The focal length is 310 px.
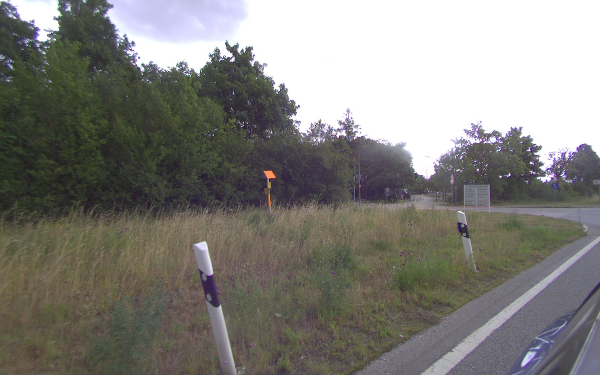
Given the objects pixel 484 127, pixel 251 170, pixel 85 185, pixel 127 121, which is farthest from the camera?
pixel 484 127

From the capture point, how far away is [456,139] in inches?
1596

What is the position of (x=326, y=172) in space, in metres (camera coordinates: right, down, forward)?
(1.68, -0.62, 17.26)

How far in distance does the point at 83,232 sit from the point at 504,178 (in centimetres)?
4629

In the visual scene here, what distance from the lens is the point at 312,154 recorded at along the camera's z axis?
15.5 meters

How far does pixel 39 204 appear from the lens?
381 inches

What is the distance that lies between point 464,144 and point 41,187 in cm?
4059

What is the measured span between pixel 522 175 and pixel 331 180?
127 ft

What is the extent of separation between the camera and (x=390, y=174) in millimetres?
57142

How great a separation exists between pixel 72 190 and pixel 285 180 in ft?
30.9

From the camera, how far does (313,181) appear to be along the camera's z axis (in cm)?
1656

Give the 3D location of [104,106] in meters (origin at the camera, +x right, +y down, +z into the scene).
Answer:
(-7.86, -3.06, 12.76)

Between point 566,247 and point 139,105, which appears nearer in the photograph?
point 566,247

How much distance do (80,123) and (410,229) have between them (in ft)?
38.5

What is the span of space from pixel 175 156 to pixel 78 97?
346 centimetres

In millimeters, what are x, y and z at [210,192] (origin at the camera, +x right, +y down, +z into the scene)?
(-3771, 355, 13634)

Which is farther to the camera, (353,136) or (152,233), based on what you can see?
(353,136)

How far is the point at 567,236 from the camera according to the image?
9.06m

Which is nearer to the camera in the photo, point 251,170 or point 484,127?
point 251,170

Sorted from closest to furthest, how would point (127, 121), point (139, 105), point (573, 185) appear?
point (139, 105), point (127, 121), point (573, 185)

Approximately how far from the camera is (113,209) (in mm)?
11155

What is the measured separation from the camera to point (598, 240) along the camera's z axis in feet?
28.9

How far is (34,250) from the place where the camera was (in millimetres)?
5643
